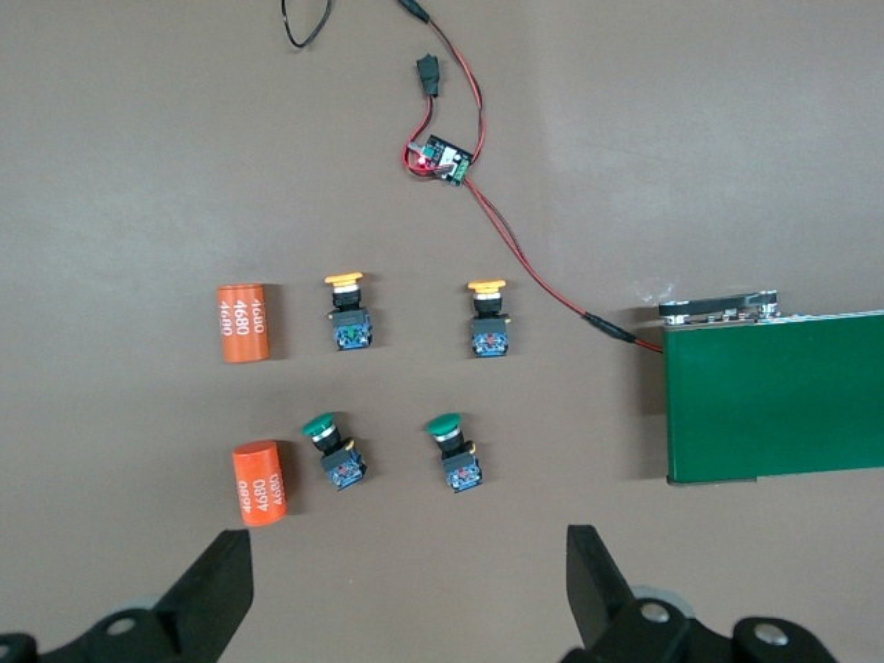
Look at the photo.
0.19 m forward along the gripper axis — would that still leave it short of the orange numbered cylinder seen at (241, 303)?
Yep
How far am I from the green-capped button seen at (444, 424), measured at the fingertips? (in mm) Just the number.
402
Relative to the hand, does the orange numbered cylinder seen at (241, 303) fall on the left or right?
left
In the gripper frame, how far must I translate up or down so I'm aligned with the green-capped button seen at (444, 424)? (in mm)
65 down
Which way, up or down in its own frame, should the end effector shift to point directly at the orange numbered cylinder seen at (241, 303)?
up
